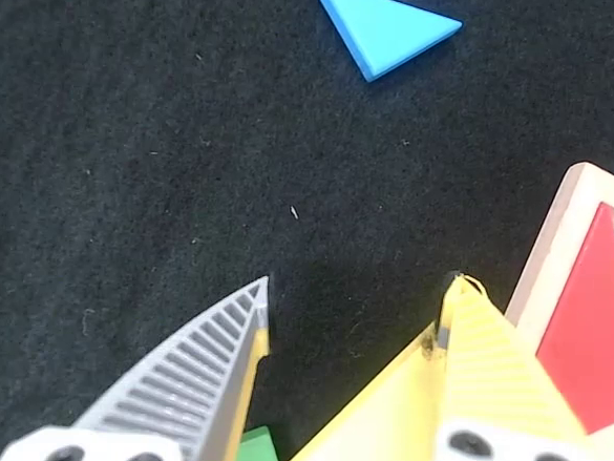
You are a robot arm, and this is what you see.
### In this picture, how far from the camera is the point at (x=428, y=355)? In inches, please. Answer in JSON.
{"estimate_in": 5.5}

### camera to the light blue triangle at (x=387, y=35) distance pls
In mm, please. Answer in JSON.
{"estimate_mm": 146}

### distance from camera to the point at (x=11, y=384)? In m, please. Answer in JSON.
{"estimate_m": 0.137}

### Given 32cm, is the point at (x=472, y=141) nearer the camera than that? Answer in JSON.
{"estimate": true}

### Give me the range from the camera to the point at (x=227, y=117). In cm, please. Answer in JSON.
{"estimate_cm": 14.6}

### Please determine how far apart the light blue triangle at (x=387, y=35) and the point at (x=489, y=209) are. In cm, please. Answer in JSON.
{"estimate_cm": 6.4}

